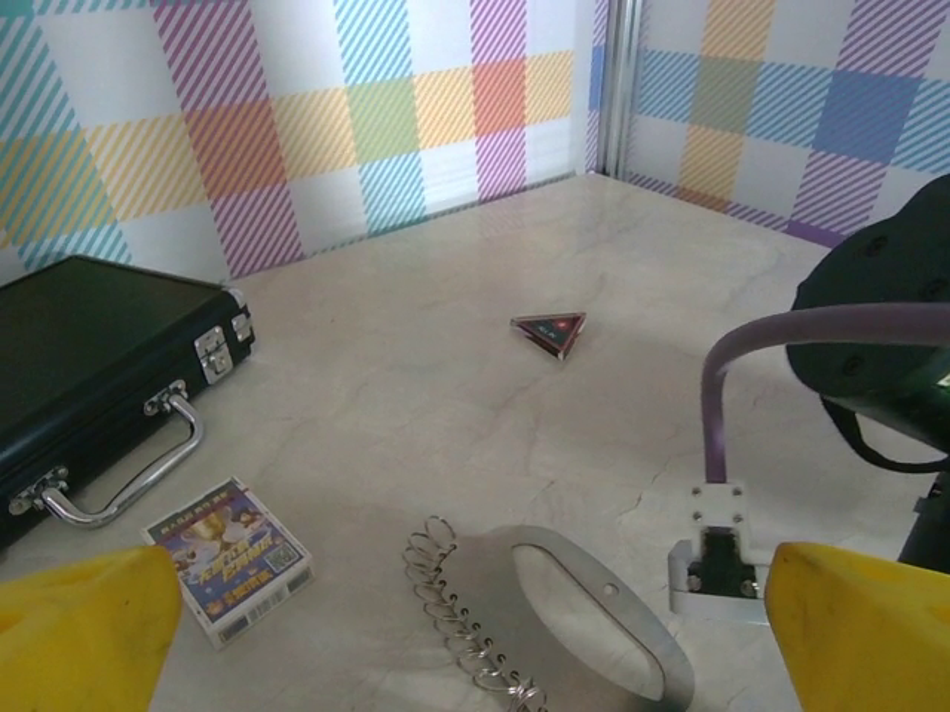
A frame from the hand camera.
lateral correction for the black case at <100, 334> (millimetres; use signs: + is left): 264
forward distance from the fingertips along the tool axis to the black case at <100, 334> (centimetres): 31
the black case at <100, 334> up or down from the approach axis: down
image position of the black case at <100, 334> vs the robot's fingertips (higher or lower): higher
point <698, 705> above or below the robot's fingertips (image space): below
